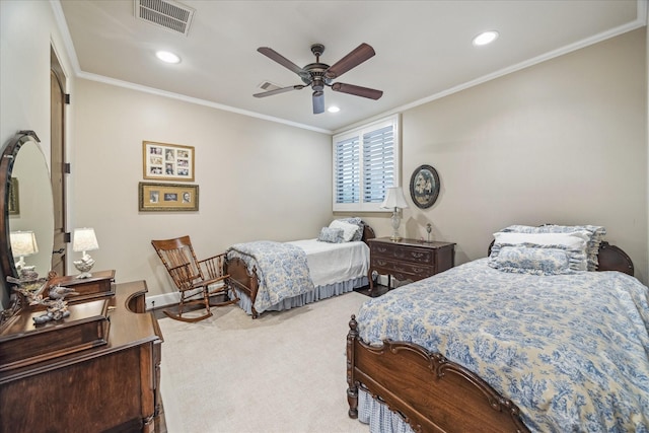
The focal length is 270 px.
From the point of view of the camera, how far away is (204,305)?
3.58 m

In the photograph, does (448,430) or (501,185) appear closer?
(448,430)

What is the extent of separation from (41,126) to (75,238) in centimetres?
98

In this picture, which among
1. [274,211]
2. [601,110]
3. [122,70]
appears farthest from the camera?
[274,211]

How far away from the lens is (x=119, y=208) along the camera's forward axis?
11.1ft

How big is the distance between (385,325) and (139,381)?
1194mm

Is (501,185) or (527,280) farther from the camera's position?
(501,185)

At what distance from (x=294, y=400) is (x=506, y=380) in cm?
137

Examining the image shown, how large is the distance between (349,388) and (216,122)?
3835 mm

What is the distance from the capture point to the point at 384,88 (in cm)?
349

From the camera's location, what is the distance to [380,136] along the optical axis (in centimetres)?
449

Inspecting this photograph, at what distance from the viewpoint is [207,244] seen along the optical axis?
399cm

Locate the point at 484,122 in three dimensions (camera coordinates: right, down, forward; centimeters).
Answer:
(191, -113, 326)

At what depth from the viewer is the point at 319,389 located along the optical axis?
1.96 metres

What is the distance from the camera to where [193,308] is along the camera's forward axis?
138 inches

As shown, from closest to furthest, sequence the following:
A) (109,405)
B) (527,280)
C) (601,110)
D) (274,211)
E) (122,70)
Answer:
(109,405)
(527,280)
(601,110)
(122,70)
(274,211)

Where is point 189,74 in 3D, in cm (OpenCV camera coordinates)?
(-155, -163, 312)

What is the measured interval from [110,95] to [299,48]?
2.44 metres

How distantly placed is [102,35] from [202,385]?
3.08 metres

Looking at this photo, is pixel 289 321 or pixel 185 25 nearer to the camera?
pixel 185 25

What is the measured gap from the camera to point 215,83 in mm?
3338

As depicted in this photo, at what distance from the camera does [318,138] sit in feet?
17.2

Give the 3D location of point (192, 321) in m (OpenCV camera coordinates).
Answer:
(-1.50, 1.19, 3.08)
